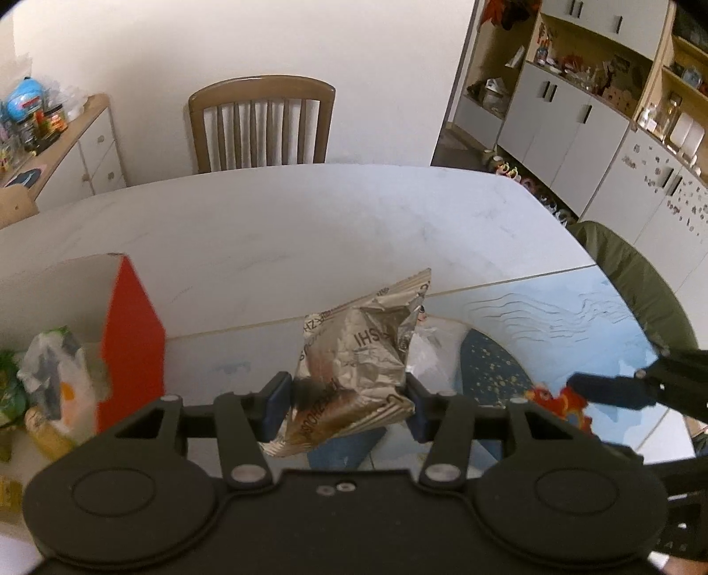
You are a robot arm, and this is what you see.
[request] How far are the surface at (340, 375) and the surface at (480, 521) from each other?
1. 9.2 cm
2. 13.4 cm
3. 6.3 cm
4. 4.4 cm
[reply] 1
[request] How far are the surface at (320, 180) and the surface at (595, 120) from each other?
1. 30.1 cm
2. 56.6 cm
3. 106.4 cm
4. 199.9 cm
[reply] 4
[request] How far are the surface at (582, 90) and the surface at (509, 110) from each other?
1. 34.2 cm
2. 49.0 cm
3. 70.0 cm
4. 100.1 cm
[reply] 3
